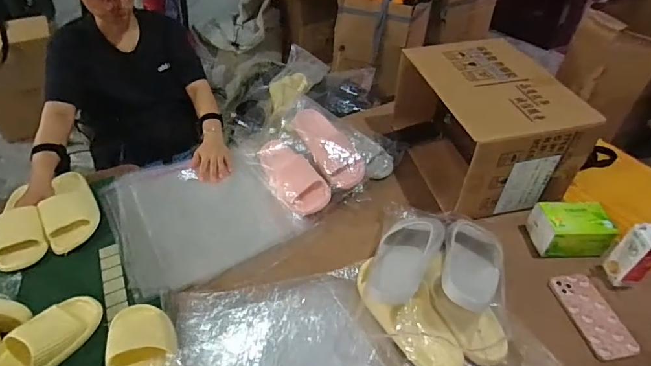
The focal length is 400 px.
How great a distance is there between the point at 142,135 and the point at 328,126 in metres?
0.616

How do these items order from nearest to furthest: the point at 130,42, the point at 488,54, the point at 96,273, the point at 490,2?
1. the point at 96,273
2. the point at 488,54
3. the point at 130,42
4. the point at 490,2

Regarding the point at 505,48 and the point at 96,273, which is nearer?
the point at 96,273

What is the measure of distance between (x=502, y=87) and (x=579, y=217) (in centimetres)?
30.0

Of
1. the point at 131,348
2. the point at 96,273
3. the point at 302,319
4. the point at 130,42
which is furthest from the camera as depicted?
the point at 130,42

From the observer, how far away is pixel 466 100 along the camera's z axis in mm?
837

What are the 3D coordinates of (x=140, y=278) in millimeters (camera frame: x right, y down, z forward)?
(-351, 181, 761)

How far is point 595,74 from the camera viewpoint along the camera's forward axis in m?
1.742

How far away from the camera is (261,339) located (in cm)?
69.6

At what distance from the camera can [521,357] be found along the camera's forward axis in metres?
0.661

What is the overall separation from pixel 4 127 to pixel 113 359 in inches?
68.92

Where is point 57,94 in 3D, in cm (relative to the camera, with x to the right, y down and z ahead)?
(-73.3, -24.3, 108.8)

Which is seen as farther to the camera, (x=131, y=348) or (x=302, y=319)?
(x=302, y=319)

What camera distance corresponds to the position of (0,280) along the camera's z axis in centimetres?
77.3

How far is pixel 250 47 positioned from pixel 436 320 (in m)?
1.802

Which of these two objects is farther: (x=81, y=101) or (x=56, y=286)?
(x=81, y=101)

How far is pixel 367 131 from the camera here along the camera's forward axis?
1.043 m

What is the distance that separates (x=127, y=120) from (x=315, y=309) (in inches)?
33.09

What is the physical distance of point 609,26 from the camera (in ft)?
5.348

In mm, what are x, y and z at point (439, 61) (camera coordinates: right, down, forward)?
(267, -285, 941)

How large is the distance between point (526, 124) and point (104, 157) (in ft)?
3.708

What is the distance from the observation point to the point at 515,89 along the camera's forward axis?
82.6cm

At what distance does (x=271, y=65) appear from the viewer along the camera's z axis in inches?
56.34
